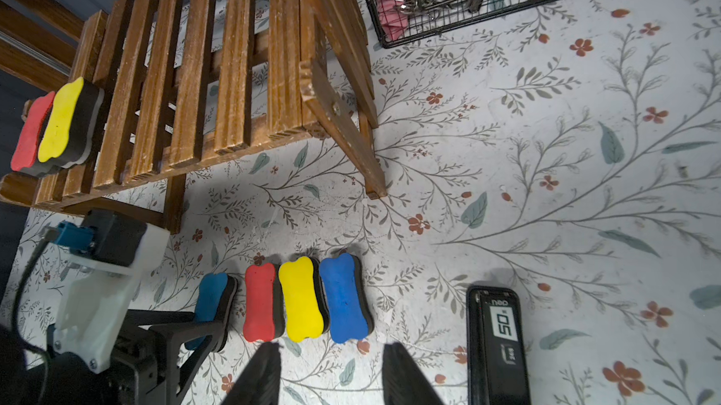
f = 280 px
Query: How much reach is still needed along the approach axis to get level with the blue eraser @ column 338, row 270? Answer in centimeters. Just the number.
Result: 14.3
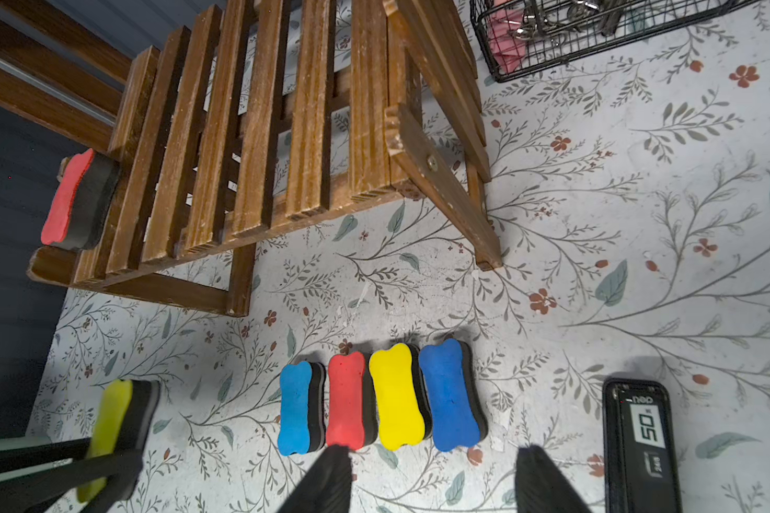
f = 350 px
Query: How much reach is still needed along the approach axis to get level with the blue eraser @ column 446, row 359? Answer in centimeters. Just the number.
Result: 14.4
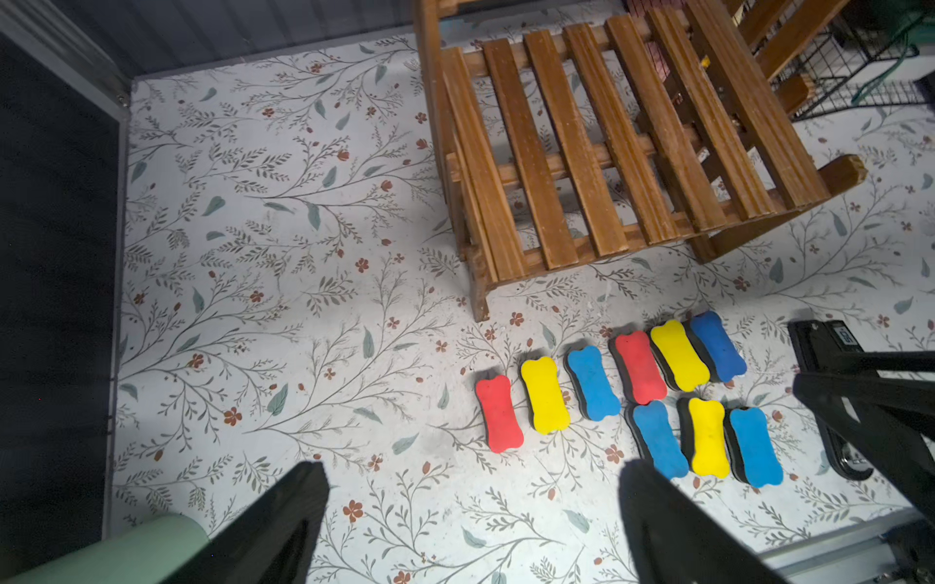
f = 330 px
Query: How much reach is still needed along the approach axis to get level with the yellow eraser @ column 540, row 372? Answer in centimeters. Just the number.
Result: 21.4
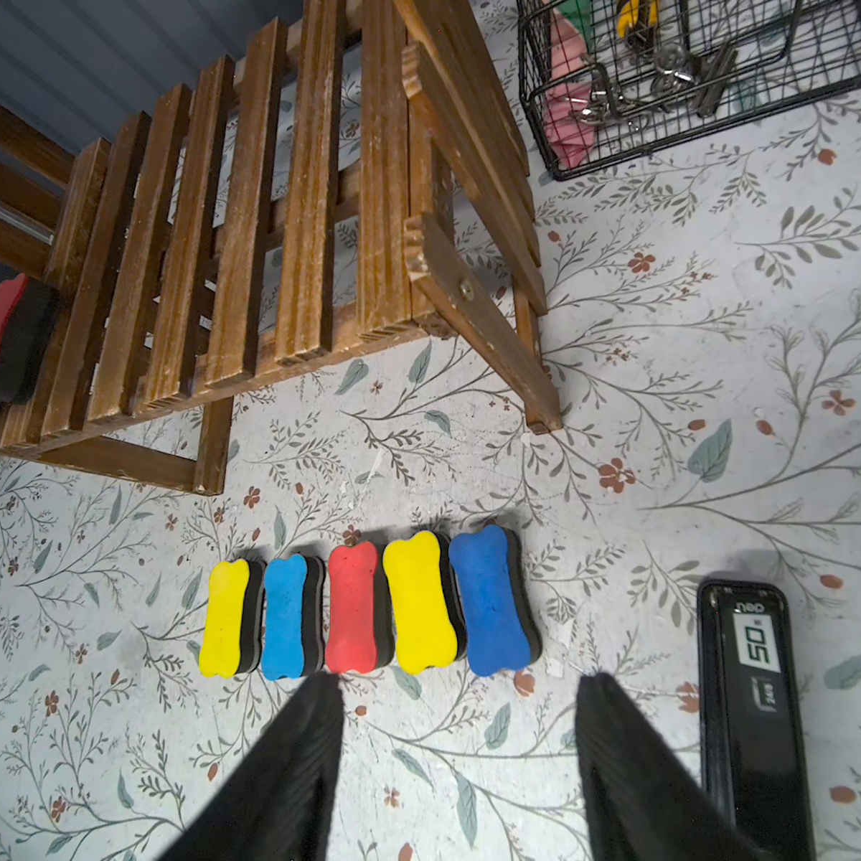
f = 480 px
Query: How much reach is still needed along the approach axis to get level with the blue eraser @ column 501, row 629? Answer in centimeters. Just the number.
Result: 12.0
